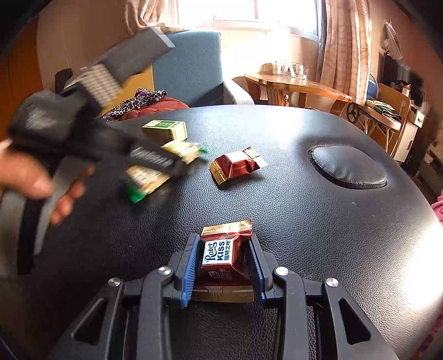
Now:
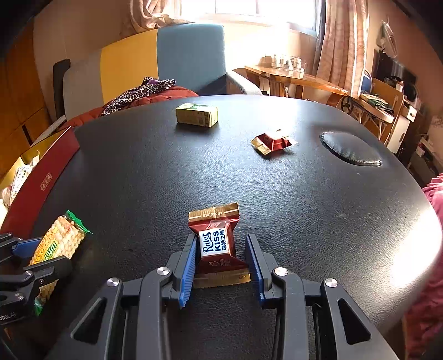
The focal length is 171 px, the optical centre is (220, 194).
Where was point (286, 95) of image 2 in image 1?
[286, 104]
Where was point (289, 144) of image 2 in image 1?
[258, 167]
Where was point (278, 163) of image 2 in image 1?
[236, 194]
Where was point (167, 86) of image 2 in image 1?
[157, 98]
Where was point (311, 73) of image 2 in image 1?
[314, 79]
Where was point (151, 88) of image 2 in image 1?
[141, 100]
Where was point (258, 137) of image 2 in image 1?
[217, 160]
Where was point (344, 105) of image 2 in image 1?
[349, 113]
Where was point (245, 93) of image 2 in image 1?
[235, 103]
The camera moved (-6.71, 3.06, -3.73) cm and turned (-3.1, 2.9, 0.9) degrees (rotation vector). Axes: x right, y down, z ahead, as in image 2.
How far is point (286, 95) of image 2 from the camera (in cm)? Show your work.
Match in image 1: (286, 104)
Lens distortion: too large to triangulate
Depth ≈ 78.6 cm
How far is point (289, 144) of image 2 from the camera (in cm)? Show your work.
Match in image 1: (258, 167)
Lens distortion: too large to triangulate
Depth ≈ 22.1 cm
